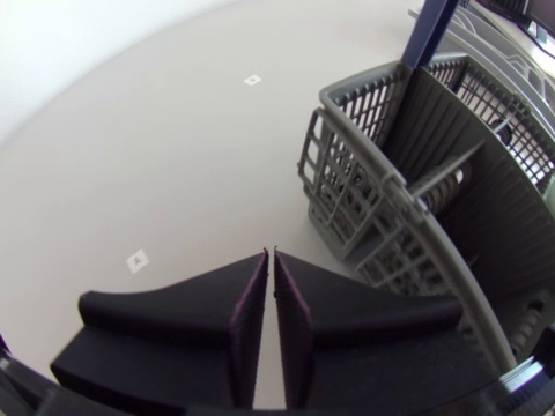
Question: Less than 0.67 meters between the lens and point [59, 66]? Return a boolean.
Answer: true

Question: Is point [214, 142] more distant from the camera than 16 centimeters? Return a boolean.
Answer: true

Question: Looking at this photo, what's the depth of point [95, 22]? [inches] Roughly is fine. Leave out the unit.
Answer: 11

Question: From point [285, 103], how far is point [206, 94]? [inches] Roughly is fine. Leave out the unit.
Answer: 4

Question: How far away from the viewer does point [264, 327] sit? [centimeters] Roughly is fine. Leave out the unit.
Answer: 17

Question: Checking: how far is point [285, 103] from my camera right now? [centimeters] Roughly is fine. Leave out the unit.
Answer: 27

